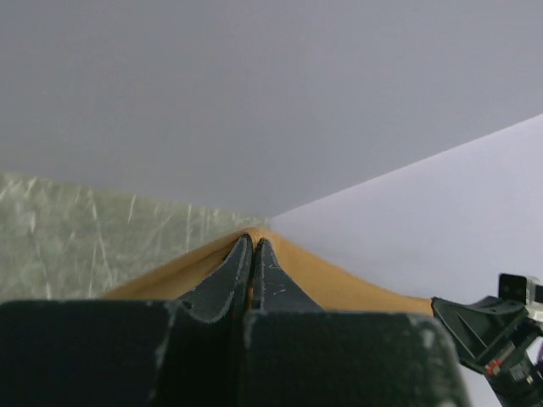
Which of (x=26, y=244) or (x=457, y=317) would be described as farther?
(x=26, y=244)

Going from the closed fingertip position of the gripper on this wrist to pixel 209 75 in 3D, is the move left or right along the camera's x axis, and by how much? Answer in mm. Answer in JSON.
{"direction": "left", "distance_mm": 67}

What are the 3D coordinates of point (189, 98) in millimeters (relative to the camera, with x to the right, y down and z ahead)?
(-105, -139, 432)

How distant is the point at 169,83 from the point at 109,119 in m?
0.10

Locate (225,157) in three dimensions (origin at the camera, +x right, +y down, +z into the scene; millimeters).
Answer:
(-82, -89, 610)

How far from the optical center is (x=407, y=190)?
87.0cm

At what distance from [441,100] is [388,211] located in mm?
363

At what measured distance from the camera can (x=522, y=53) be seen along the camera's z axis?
0.51 meters

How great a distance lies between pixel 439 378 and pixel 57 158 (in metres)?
0.57

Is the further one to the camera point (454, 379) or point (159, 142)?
point (159, 142)

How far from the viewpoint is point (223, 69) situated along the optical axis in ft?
1.30

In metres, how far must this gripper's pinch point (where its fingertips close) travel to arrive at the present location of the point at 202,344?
0.10

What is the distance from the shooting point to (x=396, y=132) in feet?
2.22

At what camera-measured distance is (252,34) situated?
35.5cm

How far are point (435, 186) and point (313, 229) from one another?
1.160 feet

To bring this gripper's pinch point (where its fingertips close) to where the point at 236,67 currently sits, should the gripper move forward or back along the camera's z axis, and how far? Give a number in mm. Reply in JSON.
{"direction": "forward", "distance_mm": 247}

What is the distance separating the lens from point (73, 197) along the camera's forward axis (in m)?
0.56

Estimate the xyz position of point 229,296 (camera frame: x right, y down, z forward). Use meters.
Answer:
(-0.010, 0.022, 0.082)

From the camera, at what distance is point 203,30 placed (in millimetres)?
336

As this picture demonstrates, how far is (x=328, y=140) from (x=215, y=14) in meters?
0.36

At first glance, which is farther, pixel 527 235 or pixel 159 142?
pixel 527 235

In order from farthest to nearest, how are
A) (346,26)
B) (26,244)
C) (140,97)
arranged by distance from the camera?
(26,244) > (140,97) > (346,26)

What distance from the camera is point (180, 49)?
353mm

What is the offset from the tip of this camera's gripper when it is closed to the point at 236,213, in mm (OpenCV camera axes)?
(-90, 4, 787)

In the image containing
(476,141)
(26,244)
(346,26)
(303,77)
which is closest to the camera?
(346,26)

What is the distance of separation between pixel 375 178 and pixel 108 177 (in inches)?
26.42

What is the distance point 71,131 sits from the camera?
442 mm
